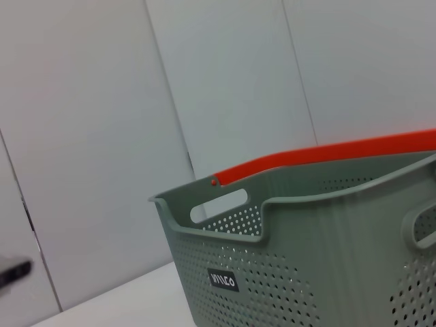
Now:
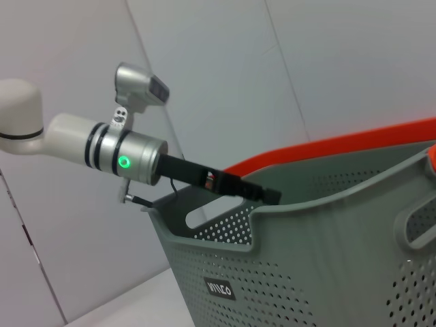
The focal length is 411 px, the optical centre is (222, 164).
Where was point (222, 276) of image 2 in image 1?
[227, 267]
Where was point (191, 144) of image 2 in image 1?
[198, 142]
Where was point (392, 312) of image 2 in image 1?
[394, 308]
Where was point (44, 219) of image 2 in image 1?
[48, 206]
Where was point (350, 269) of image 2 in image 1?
[357, 263]
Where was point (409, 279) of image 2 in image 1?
[413, 278]
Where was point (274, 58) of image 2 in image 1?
[288, 61]
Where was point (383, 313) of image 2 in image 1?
[387, 309]
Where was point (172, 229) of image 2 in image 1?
[177, 220]
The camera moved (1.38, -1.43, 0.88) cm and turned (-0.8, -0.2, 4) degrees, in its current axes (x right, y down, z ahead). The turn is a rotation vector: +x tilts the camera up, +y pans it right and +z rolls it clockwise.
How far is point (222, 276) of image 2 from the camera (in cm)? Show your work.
In image 1: (227, 267)
Lens distortion: small
Corrected for the turn = (227, 267) rotated by (0.8, 0.2, -4) degrees = (235, 260)
Parallax in y = 260 - 276 = -16 px
Pixels from centre = 260 - 164 = 96 px
Depth = (focal length * move down - pixels from centre * move ahead) / parallax = (411 * (-1.43) - 96 * 0.88) / (-16) = (-587.73 - 84.48) / (-16) = -672.21 / (-16) = 42.0 cm
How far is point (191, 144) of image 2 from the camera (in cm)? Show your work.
In image 1: (198, 142)
Lens distortion: small
Corrected for the turn = (198, 142) rotated by (0.8, 0.2, -4) degrees = (198, 138)
Parallax in x = 198 - 191 = 7 px, too small to triangulate
Estimated depth ~ 92.6 cm
